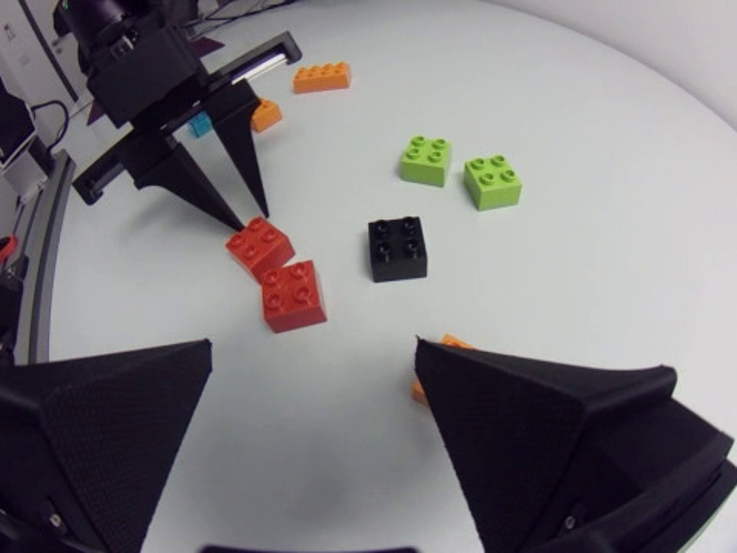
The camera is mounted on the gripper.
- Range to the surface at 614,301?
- Looks like 17.6cm.
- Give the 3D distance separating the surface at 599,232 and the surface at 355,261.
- About 17.2cm apart.
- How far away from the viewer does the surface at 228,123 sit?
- The camera is 17.2cm from the surface at 228,123.
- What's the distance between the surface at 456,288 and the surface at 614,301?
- My estimate is 10.5cm.
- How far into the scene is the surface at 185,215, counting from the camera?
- The surface at 185,215 sits about 26.7cm away.
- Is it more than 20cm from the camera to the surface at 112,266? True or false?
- True
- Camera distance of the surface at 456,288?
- It's 19.8cm away.
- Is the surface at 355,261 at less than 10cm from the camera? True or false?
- False
